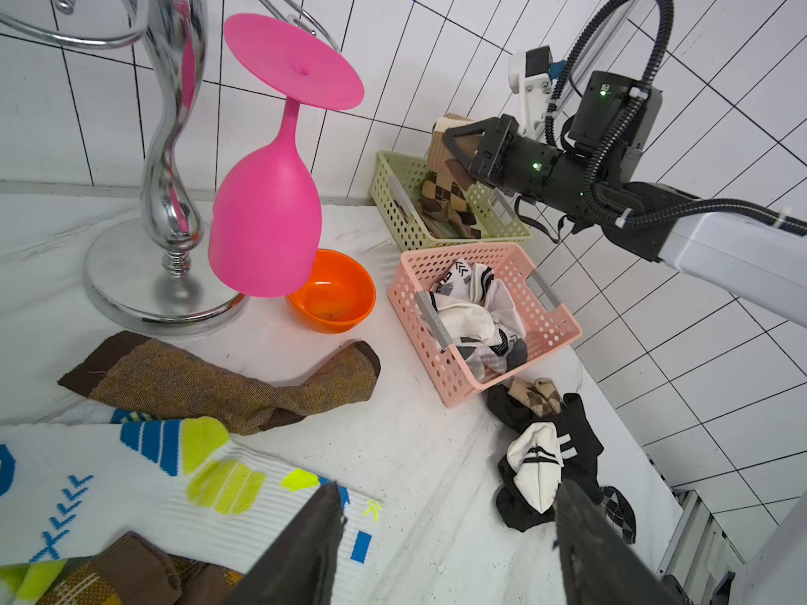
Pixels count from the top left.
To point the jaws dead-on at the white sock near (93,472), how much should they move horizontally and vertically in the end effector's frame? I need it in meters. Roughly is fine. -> The gripper should go 0.25 meters left and 0.13 meters down.
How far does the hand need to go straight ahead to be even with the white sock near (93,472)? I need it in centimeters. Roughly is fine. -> 11 centimeters forward.
